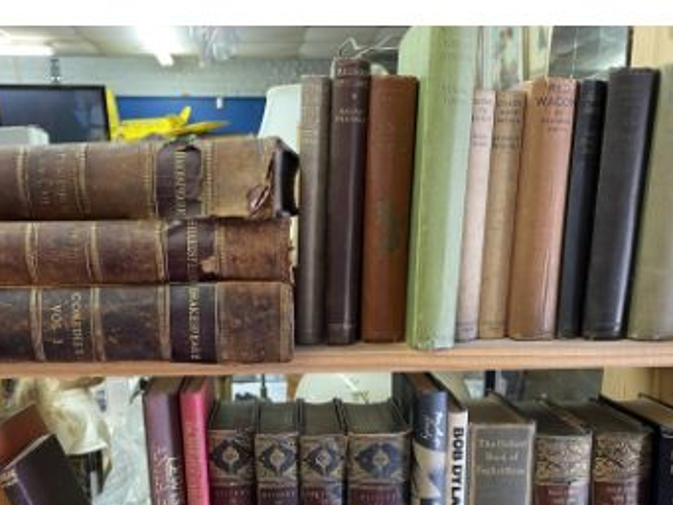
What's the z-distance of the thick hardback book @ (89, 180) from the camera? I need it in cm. 73 cm
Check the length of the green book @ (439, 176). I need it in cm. 26 cm
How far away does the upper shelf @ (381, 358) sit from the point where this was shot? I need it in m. 0.78 m
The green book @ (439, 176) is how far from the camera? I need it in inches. 30 in
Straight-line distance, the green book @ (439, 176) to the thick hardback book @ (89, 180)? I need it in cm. 28 cm
